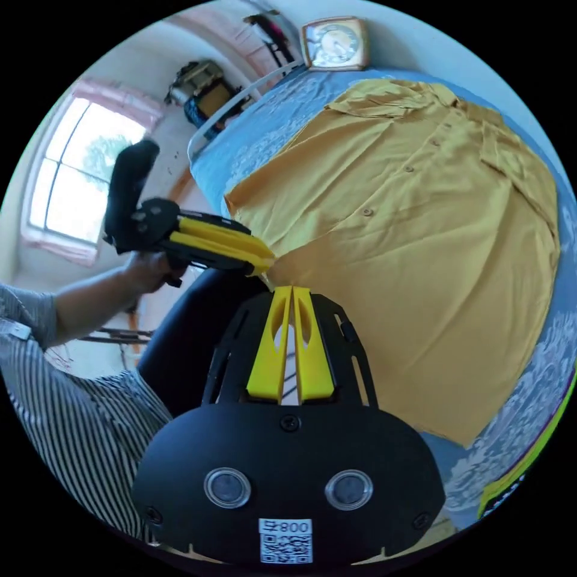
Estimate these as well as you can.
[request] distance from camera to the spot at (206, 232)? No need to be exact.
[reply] Roughly 15 cm from the viewpoint.
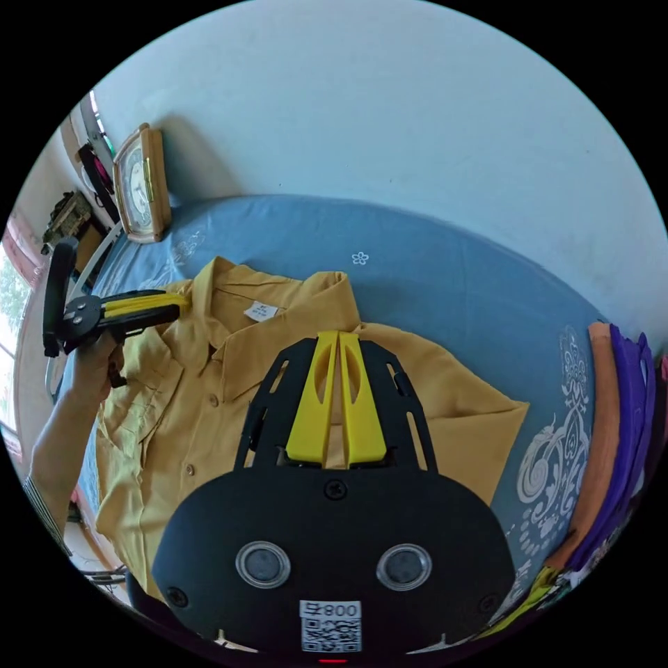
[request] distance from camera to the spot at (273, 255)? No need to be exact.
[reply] Roughly 29 cm from the viewpoint.
